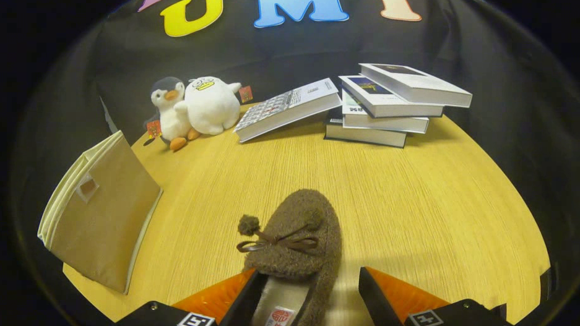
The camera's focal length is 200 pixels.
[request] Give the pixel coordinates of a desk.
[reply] (433, 211)
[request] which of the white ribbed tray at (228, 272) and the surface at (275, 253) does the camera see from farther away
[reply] White ribbed tray not found.
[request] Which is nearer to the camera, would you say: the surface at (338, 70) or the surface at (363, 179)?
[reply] surface at (363, 179)
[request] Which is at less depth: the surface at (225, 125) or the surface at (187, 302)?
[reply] surface at (187, 302)
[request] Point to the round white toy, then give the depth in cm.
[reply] (212, 104), 49.1cm
